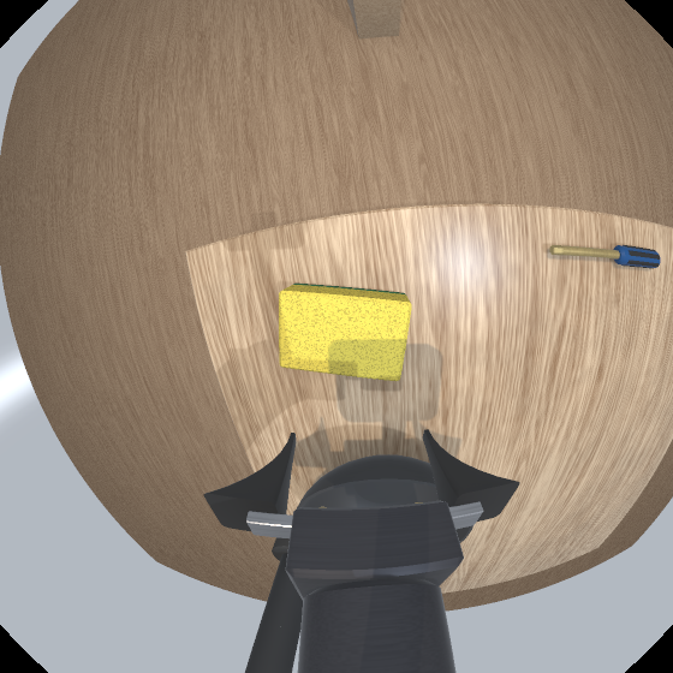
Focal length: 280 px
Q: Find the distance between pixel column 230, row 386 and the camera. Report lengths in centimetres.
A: approx. 25.1 cm
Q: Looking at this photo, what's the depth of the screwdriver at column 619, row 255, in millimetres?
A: approx. 140 mm
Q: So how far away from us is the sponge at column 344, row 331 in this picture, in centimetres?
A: approx. 17.8 cm
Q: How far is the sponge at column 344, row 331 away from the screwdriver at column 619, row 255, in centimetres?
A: approx. 25.2 cm
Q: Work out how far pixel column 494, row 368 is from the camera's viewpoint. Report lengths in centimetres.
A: approx. 20.6 cm
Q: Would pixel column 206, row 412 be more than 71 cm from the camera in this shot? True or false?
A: true
